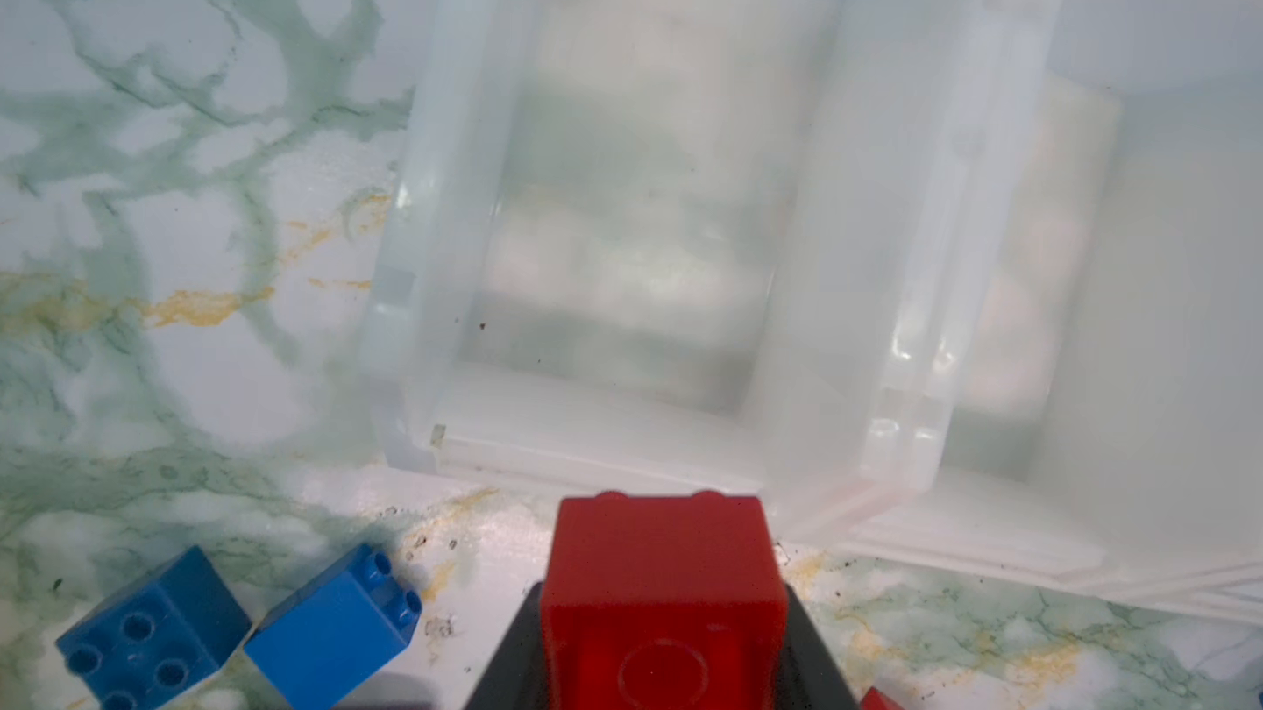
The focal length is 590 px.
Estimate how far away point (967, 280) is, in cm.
13.6
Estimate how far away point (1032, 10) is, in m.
0.133
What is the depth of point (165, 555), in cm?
18.9
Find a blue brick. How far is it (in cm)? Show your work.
Location: (169, 628)
Endpoints: (122, 590), (188, 688)
Size in pixels = sqrt((188 - 122)^2 + (688 - 590)^2) = 118 px
Real size: about 3.3 cm
Depth = focal length * real size / size in pixels = 590 * 3.3 / 118 = 16.5 cm
